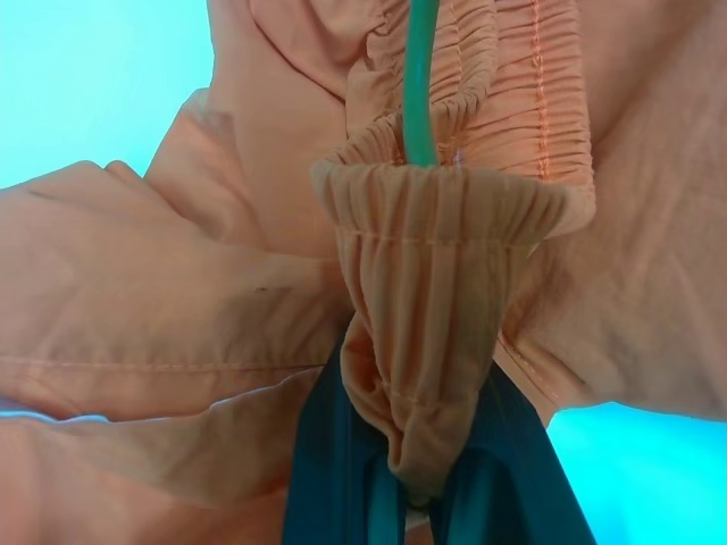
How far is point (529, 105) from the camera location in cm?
8.7

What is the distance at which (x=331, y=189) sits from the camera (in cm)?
6.1

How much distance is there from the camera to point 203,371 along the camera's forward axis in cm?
8.7

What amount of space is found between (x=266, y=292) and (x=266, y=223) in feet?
0.055

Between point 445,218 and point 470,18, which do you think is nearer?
point 445,218

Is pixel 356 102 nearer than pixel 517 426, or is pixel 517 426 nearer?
pixel 517 426

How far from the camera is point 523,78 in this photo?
0.088m

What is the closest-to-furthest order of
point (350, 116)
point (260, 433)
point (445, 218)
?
point (445, 218)
point (260, 433)
point (350, 116)

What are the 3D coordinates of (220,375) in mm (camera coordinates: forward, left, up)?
(87, 27, -19)

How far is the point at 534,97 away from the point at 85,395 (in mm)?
104

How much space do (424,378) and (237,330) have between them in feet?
0.148

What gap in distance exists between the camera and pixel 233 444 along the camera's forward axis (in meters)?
0.080

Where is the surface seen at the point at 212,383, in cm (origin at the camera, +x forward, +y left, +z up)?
(8.7, 2.9, -2.1)

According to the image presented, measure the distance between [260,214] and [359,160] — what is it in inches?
1.45

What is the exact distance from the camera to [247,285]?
0.090 m

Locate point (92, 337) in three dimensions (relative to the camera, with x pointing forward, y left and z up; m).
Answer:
(0.087, 0.052, -0.012)

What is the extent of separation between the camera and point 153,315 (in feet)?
0.289

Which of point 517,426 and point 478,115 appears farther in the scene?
point 478,115

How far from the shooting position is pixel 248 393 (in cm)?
8.5

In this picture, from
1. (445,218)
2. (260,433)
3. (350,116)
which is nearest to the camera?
(445,218)

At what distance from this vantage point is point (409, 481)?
2.42 inches

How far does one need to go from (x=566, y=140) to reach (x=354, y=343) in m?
0.057

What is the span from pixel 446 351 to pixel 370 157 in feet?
0.105
